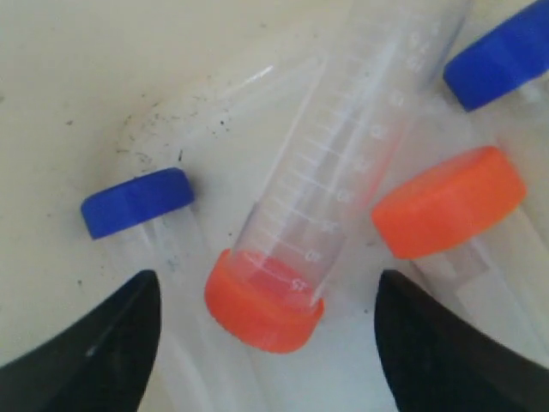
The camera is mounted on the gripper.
Does the spot at x=472, y=389 lie farther from the camera than the spot at x=483, y=263? Return JSON.
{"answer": false}
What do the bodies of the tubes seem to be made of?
They seem to be made of clear plastic.
Which is nearest the camera out of the orange screw cap at pixel x=264, y=310 and the spot at x=545, y=18? Return JSON.
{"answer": "spot at x=545, y=18"}
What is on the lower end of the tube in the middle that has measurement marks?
An orange cap
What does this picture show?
Several clear tubes with blue and orange caps lie on a pale surface, with two dark gripper fingertips at the bottom edge.
